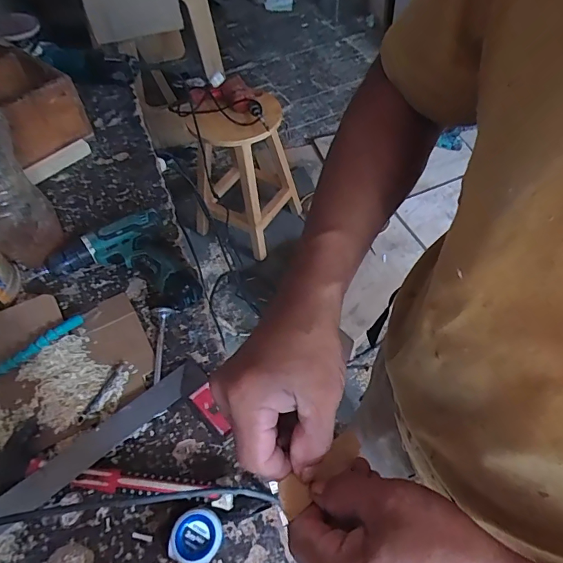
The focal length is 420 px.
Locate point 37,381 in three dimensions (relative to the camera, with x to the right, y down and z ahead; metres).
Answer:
(-0.326, 0.133, 0.594)

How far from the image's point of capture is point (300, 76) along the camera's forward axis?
246.3 centimetres

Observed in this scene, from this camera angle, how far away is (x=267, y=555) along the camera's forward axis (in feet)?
1.598

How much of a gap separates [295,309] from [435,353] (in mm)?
96

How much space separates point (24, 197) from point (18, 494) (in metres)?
0.378

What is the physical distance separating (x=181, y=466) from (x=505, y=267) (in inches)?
18.47

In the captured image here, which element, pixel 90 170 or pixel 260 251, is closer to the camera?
pixel 90 170

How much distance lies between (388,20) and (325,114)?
0.719 m

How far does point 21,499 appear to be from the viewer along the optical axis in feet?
1.647

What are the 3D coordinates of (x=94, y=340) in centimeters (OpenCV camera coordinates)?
(-26.8, 8.4, 63.2)

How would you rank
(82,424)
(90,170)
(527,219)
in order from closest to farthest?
(527,219) → (82,424) → (90,170)

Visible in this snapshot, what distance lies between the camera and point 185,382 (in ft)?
1.946

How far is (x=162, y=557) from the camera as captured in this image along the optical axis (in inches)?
19.22

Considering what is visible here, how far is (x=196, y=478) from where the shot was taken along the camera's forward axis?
528 millimetres

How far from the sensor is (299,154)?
6.640 ft

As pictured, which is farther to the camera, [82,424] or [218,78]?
[218,78]

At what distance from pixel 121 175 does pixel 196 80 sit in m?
1.957

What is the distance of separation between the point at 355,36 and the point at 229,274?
1.769 metres

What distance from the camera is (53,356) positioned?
61.0 cm

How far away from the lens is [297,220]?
1701 mm

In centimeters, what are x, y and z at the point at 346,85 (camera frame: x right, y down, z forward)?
(36.1, -109.0, 229.3)

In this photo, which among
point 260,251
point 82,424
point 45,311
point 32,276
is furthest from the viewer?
point 260,251

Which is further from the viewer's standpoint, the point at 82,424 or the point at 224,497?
the point at 82,424
